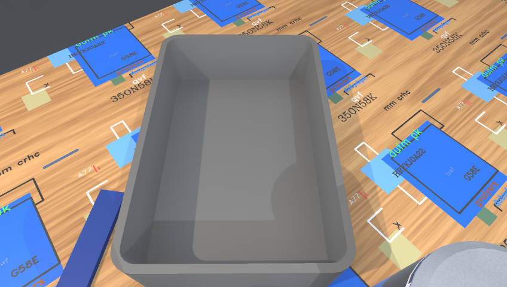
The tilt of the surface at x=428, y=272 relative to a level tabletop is 45 degrees.
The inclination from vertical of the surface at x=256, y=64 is 0 degrees.
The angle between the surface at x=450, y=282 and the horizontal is 0 degrees.
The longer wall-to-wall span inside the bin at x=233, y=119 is 7.9 inches.
